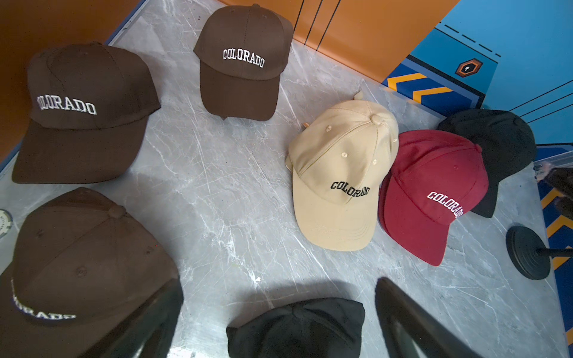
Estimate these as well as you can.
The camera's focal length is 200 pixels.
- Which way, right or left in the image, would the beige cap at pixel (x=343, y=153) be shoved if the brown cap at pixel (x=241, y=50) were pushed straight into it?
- Right
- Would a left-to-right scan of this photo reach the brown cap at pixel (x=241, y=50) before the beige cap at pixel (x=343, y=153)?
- Yes
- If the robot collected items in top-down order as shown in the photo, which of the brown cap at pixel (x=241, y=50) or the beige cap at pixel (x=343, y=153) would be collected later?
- The beige cap
